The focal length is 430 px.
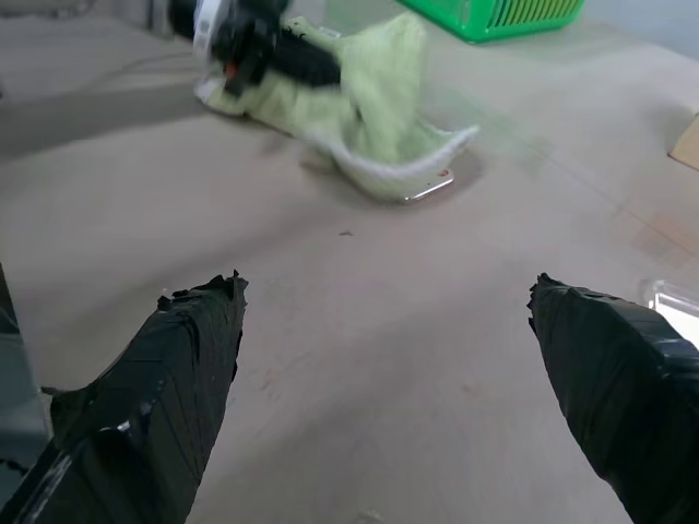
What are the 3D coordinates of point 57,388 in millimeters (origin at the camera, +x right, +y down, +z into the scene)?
(-127, 56, 189)

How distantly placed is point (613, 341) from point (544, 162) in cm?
32.7

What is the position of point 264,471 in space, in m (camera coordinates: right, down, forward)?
(-0.032, 0.085, 0.175)

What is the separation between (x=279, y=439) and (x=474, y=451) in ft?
0.283

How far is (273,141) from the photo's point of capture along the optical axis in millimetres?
327

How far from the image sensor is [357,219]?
0.282 metres

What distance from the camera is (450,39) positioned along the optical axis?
512 millimetres

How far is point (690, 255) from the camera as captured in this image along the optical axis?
303 millimetres

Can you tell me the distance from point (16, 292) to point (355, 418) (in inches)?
7.16

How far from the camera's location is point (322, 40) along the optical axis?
0.310 metres

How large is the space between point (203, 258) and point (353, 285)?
8.6cm

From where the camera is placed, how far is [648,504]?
0.064 metres

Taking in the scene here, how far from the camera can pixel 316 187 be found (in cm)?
29.9

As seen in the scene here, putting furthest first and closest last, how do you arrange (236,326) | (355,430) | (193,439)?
(355,430)
(236,326)
(193,439)

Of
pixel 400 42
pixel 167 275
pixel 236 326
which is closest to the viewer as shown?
pixel 236 326

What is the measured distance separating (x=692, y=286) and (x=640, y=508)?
0.286 m

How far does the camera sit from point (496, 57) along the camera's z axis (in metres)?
0.492

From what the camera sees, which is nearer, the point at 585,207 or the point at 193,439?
the point at 193,439

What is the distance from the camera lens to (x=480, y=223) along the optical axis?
0.296 metres

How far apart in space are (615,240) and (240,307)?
0.298 metres

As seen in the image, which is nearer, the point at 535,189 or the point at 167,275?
the point at 167,275

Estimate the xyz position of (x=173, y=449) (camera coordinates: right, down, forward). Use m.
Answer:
(-0.025, 0.028, 0.064)

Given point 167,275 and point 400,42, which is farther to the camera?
point 400,42
